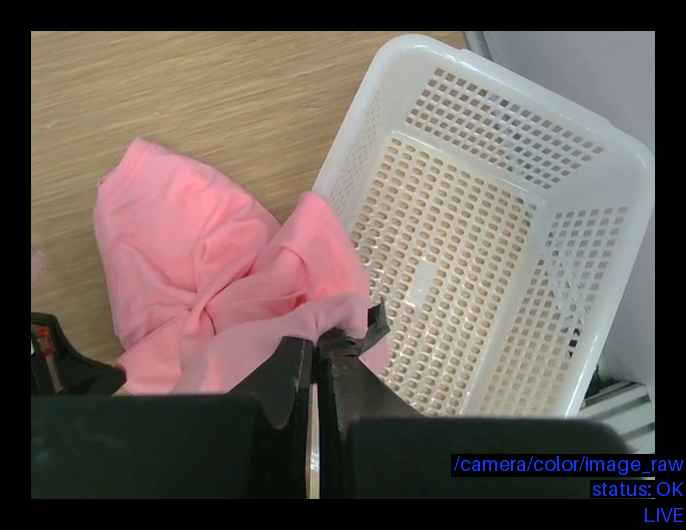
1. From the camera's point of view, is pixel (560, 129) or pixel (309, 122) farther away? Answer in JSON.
{"estimate": "pixel (309, 122)"}
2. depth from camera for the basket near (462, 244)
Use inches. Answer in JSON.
{"estimate_in": 18.6}
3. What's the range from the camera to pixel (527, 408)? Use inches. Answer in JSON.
{"estimate_in": 15.8}
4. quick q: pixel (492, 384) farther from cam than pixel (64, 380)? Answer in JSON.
{"estimate": true}
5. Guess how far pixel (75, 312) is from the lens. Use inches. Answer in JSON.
{"estimate_in": 16.6}
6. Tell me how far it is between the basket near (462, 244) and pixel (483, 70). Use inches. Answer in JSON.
{"estimate_in": 6.6}
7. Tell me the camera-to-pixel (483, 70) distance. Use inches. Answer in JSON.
{"estimate_in": 14.8}
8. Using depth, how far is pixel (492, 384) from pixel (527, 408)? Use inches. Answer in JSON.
{"estimate_in": 2.0}
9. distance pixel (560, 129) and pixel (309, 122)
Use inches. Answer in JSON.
{"estimate_in": 9.1}
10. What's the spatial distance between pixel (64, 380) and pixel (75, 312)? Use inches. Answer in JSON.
{"estimate_in": 5.0}
